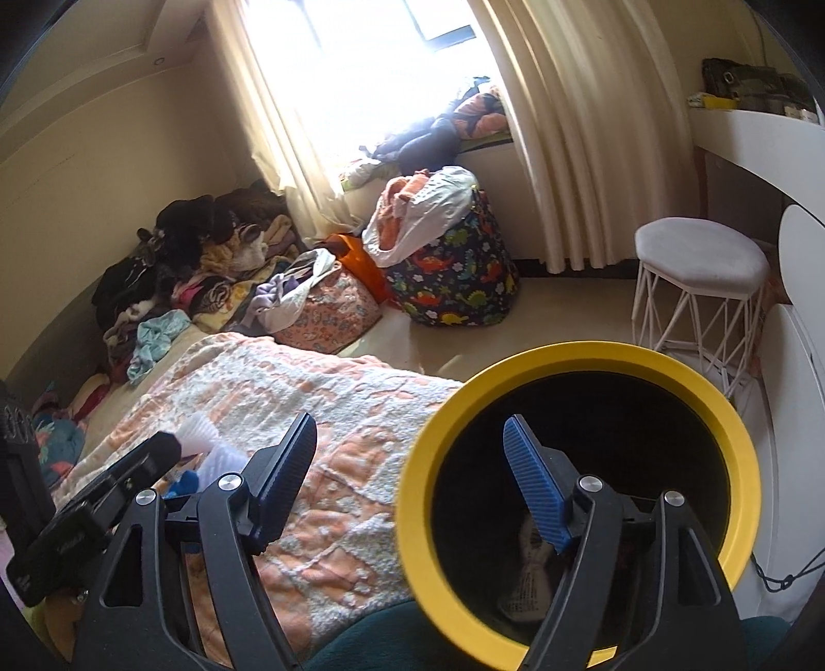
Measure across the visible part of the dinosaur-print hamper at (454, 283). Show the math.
Real span ≈ 50.0 cm
Edge pixels: (414, 320), (502, 241)
Span in pixels = √((502 − 414)² + (320 − 241)²) = 118 px
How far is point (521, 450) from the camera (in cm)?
9.9
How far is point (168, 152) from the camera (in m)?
1.655
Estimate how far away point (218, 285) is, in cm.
151.3
